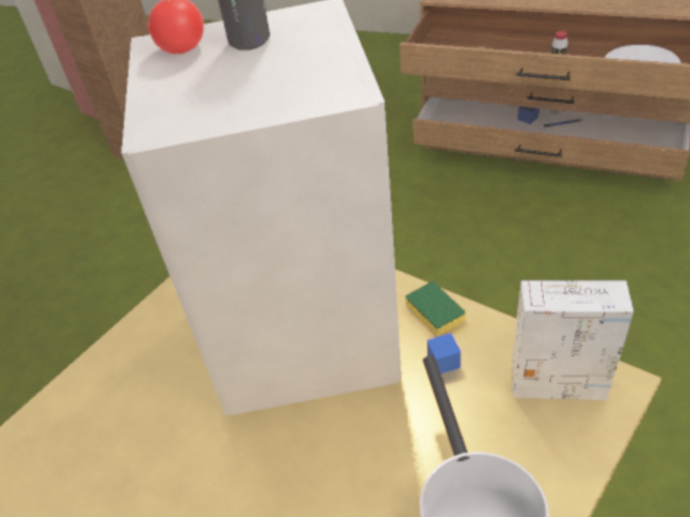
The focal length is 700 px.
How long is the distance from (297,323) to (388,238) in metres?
0.203

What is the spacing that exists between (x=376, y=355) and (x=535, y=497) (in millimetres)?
331

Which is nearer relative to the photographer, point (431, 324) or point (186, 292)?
point (186, 292)

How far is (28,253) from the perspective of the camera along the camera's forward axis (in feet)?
8.360

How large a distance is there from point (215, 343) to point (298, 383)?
0.178 metres

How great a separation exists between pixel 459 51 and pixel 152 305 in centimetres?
126.0

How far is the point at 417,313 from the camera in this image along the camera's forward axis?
132.6 centimetres

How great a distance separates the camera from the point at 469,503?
104.9 cm

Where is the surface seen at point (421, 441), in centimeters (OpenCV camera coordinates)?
(12.5, 29.9, 113.7)

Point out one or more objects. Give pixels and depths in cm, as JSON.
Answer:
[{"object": "box", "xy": [569, 339], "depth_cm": 106.7}, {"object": "sponge", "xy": [434, 308], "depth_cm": 130.9}, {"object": "pot", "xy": [480, 511], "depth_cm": 103.8}]

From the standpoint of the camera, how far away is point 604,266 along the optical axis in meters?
2.217

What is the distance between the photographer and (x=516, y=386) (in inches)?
45.66

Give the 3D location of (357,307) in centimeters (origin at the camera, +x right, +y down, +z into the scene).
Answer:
(1.9, 7.6, 107.8)

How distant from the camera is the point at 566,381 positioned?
3.737 ft

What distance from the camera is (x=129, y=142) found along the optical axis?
84.7 cm

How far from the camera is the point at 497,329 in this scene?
1.293m
